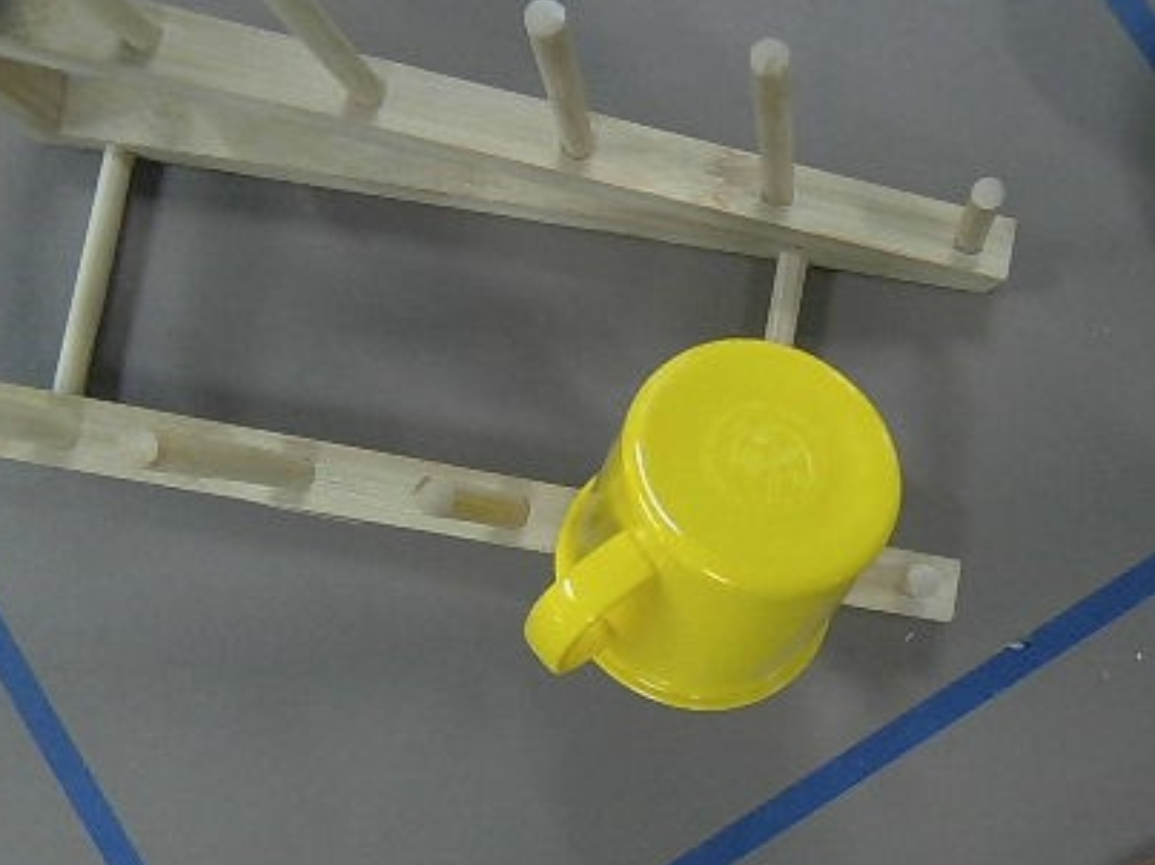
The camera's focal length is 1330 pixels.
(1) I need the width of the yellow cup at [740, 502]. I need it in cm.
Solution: 6.1 centimetres
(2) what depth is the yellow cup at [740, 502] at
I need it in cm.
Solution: 29.3 centimetres
